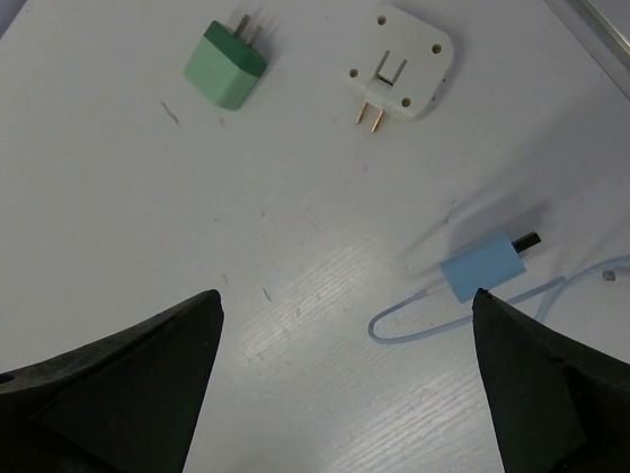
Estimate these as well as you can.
With the camera looking straight north, which compass direction, west or east, leads from the green plug at x=224, y=68 toward the white adapter at x=400, y=66? Answer: east
If the image is rotated 180 degrees, which side of the green plug at x=224, y=68 does the white adapter at x=400, y=66 end up on: right or left? Answer: left
